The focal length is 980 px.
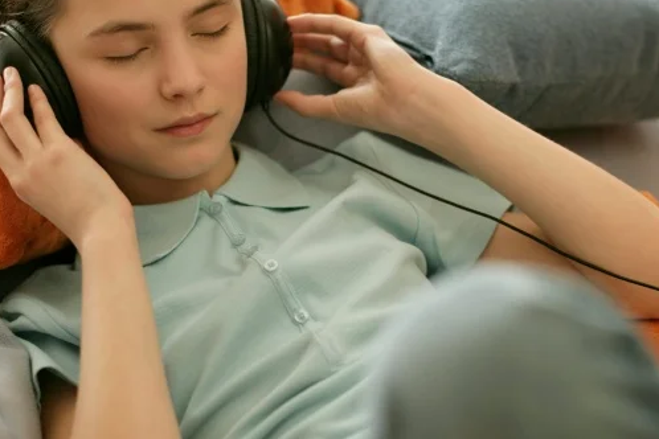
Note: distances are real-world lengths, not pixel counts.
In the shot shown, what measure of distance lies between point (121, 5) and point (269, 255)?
0.92 ft

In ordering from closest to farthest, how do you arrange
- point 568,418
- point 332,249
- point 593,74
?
point 568,418, point 332,249, point 593,74

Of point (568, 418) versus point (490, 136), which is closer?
point (568, 418)

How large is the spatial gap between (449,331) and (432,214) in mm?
657

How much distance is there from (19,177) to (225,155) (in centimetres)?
25

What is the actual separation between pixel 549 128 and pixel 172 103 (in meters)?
0.55

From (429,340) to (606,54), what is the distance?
896 millimetres

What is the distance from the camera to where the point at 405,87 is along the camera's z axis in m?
1.06

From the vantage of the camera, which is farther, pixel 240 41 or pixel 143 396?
pixel 240 41

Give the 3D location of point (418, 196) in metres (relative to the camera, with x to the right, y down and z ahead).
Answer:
(0.10, -0.03, 1.08)

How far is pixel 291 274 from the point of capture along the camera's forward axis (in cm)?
97

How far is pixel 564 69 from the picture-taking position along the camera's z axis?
1.20 metres

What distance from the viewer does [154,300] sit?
38.6 inches

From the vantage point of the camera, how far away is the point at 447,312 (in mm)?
420

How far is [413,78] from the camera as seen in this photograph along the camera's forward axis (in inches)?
41.8

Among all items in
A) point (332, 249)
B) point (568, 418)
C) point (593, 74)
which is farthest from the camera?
point (593, 74)

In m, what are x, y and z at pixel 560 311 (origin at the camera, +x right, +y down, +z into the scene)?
(0.10, 0.04, 0.41)

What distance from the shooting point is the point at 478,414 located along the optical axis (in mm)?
396

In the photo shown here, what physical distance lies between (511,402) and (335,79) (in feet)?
2.75

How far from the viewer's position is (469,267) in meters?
1.05

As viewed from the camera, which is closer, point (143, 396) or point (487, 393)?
point (487, 393)

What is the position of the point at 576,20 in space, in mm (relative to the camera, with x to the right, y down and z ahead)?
(306, -246, 1217)

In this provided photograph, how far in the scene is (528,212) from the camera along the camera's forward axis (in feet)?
3.27
